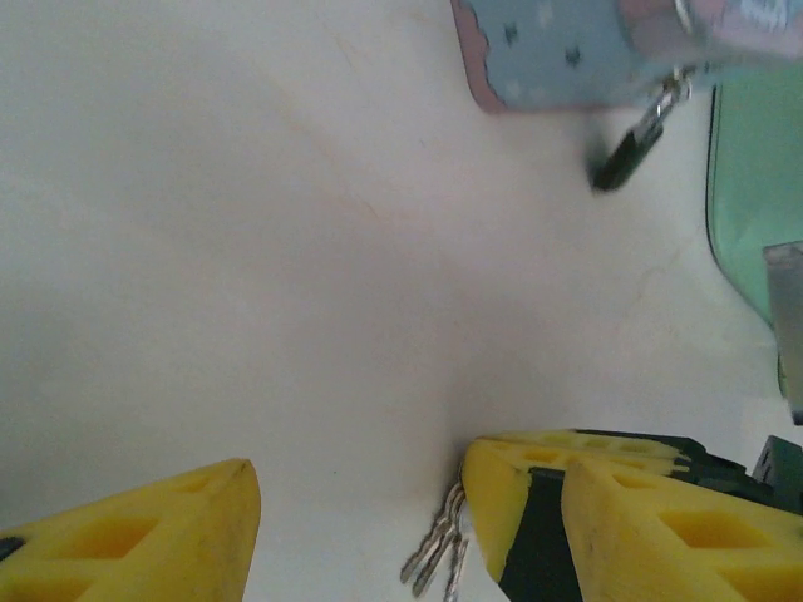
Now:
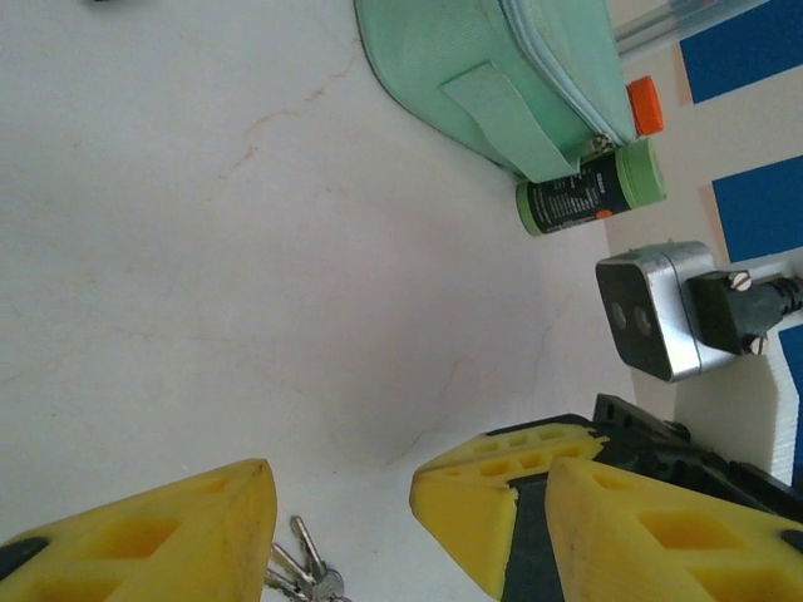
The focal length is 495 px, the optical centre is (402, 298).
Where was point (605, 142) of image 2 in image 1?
out of view
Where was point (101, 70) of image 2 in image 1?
[590, 234]
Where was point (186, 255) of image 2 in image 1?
[601, 365]
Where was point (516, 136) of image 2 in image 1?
out of view
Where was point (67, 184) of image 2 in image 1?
[567, 307]
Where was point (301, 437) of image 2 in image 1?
hidden
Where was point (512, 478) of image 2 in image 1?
moved
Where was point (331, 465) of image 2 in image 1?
hidden
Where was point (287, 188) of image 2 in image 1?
[651, 326]
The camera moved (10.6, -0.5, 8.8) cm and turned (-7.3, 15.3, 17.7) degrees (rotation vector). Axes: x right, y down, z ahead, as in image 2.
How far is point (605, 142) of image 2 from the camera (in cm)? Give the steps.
Match in image 1: out of view, so can't triangulate
Depth: about 36.3 cm
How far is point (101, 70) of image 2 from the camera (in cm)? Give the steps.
Match in image 1: (590, 234)
Lens distortion: small
With the camera's turn undone = (590, 234) rotated by (7.3, -15.3, -17.7) degrees = (418, 141)
Shift in x = 418 - 101 = 317 px
Pixels from centre = 418 - 402 = 16 px
Depth = (focal length * move right - pixels from centre * move ahead) / shift = (495 * 10.6 - 16 * 8.8) / 317 = (5247 - 140.8) / 317 = 5106.2 / 317 = 16.1 cm
